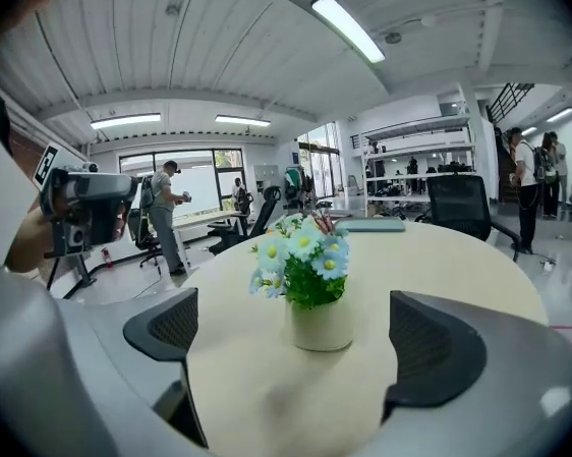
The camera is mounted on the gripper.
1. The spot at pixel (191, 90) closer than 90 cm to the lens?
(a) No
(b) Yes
(a) No
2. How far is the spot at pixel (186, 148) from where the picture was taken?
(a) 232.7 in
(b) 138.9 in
(b) 138.9 in
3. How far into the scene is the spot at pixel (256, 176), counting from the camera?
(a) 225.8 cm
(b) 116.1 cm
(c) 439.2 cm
(c) 439.2 cm
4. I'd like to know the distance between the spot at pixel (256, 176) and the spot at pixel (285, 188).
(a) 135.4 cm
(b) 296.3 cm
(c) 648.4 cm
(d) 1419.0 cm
(a) 135.4 cm
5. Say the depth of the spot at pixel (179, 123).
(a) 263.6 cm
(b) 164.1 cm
(a) 263.6 cm
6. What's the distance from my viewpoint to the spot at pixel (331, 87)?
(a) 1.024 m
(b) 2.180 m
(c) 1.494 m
(b) 2.180 m
